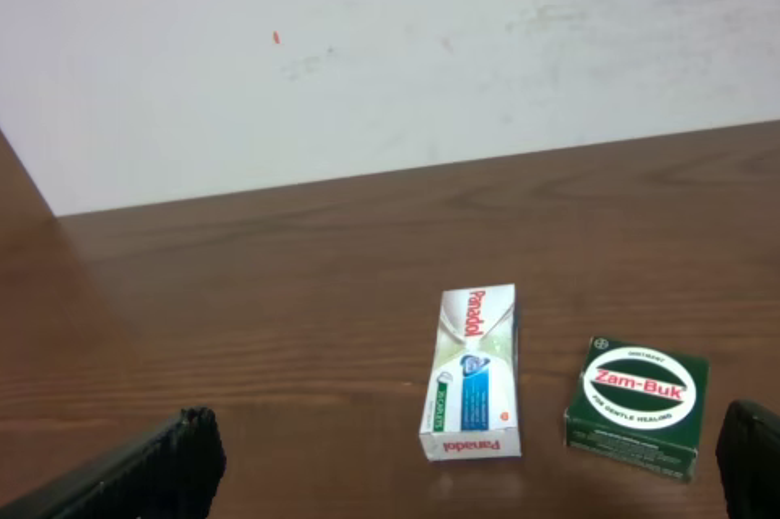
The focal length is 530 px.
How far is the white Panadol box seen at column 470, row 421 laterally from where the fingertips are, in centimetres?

0.8 centimeters to the right.

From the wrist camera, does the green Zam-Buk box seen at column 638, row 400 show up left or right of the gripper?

For the green Zam-Buk box seen at column 638, row 400, it's right.

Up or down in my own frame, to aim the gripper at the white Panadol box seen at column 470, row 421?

In gripper coordinates, pointing straight at the white Panadol box seen at column 470, row 421 requires the gripper to move down.

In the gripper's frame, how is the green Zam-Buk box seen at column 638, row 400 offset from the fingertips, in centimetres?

The hand-frame displacement from the fingertips to the green Zam-Buk box seen at column 638, row 400 is 9.3 centimeters to the right, 11.4 centimeters down and 13.3 centimeters forward.

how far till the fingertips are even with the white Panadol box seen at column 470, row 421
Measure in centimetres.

Around 13.1 centimeters to go.

